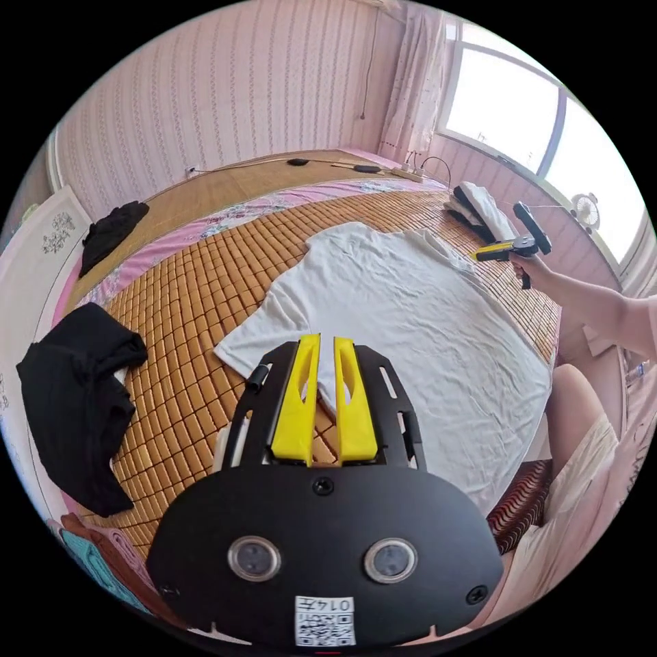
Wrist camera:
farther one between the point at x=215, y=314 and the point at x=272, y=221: point at x=272, y=221
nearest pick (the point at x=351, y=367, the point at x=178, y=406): point at x=351, y=367
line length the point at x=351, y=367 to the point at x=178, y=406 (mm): 293
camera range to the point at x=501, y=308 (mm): 358
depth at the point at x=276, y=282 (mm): 341
